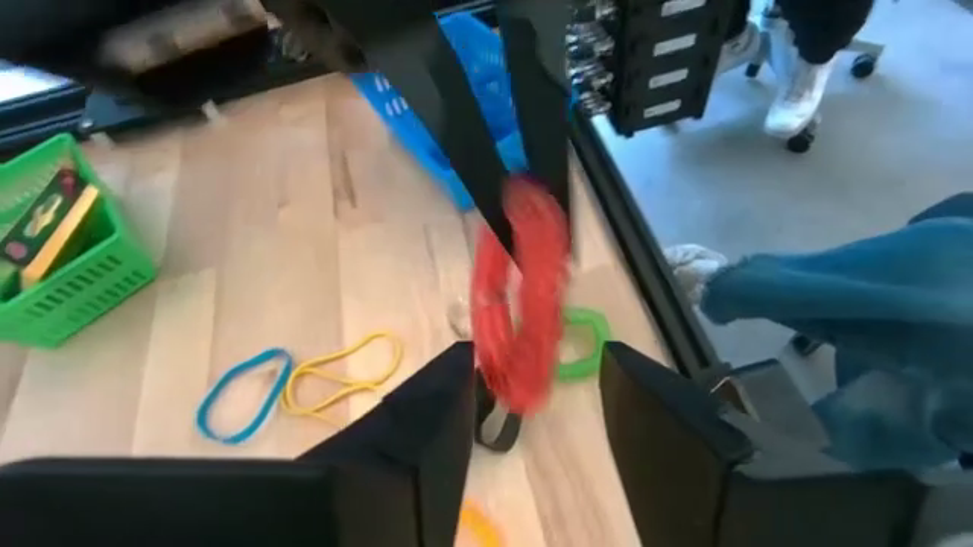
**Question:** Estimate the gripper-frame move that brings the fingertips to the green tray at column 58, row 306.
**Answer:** Left by 30.6 cm, down by 7.6 cm and forward by 20.8 cm

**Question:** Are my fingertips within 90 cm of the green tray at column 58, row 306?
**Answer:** Yes

